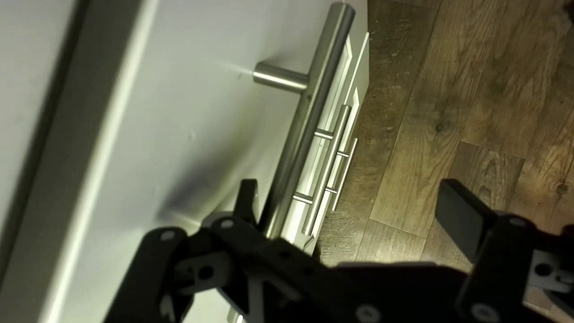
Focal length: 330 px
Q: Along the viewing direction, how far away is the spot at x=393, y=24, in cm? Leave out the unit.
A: 89.7
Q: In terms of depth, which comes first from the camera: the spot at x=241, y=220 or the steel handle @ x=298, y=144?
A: spot at x=241, y=220
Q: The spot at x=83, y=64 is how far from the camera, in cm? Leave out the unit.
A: 7.8
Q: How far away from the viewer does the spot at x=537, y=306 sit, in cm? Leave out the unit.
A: 79.6
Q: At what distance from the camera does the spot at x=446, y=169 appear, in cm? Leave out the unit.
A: 84.0
